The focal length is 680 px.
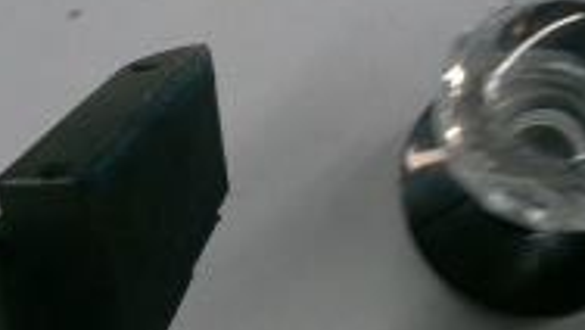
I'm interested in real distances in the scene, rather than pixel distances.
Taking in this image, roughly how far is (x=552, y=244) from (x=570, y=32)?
2.04 inches

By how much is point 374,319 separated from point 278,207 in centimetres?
3.5

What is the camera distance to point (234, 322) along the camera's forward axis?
15.8cm

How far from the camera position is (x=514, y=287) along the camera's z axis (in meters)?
0.14

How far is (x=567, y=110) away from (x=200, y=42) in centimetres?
10.3

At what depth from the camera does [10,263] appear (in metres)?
0.08

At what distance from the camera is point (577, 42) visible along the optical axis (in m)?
0.10

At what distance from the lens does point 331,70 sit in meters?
0.17

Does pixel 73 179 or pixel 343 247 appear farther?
pixel 343 247

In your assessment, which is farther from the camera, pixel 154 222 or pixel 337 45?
pixel 337 45

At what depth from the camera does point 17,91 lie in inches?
7.47

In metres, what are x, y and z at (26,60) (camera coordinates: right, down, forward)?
(-0.068, -0.028, 0.192)

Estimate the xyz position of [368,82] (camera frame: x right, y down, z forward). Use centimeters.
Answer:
(1.9, -2.0, 16.6)

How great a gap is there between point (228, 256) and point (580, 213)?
3.48 inches

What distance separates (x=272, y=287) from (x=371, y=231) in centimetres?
2.6

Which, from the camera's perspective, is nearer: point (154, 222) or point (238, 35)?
point (154, 222)

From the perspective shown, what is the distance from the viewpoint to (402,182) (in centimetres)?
15.5

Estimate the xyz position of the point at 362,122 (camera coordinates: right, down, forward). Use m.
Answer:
(0.017, -0.010, 0.163)

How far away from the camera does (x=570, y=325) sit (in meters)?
0.14

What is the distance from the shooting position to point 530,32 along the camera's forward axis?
105 millimetres

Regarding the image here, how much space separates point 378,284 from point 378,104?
43mm

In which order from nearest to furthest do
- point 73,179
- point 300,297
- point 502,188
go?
point 73,179 → point 502,188 → point 300,297

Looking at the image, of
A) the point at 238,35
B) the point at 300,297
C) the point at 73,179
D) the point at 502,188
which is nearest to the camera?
the point at 73,179
